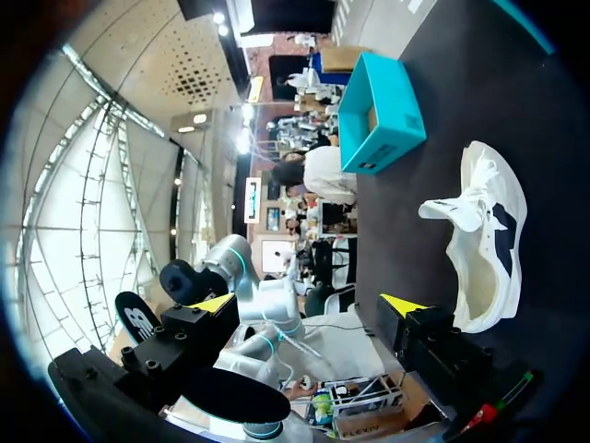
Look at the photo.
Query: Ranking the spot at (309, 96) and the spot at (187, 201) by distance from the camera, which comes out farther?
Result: the spot at (187, 201)
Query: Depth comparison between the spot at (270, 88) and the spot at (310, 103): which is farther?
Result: the spot at (270, 88)
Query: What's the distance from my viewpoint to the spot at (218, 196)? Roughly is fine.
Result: approximately 5.8 m
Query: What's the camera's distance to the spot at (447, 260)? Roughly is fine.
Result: approximately 0.3 m
